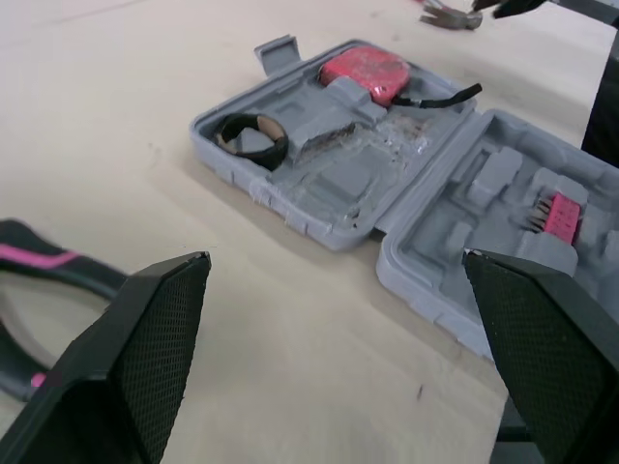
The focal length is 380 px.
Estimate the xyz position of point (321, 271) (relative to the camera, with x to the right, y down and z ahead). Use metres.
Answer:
(0.008, 0.020, 0.196)

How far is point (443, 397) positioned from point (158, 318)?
13.7cm

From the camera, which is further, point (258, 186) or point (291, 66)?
point (291, 66)

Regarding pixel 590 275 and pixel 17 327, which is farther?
pixel 590 275

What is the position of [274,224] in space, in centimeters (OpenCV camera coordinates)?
(-1.7, -0.4, 21.0)

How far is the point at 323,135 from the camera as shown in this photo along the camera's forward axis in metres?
0.244

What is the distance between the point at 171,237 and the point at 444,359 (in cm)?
14.6

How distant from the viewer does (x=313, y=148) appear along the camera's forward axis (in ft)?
0.793

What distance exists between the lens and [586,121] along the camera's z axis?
0.349 m

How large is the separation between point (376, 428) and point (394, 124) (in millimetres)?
204

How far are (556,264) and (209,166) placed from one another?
19.9 cm

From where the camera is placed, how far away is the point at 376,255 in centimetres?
20.4

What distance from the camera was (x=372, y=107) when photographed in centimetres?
27.7

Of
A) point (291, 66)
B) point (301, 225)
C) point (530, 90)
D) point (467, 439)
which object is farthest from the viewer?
point (530, 90)

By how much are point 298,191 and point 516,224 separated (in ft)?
0.436

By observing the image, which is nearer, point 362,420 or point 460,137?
point 362,420

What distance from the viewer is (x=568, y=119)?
34.5cm

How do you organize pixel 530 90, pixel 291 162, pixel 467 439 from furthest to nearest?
1. pixel 530 90
2. pixel 291 162
3. pixel 467 439

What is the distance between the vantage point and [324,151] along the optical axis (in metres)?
0.244

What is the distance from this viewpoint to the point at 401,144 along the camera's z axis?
26.4 cm

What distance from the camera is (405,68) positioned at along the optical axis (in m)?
0.301

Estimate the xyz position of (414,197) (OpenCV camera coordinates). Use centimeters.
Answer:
(6.1, -2.0, 21.7)

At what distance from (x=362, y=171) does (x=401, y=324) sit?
10.0cm
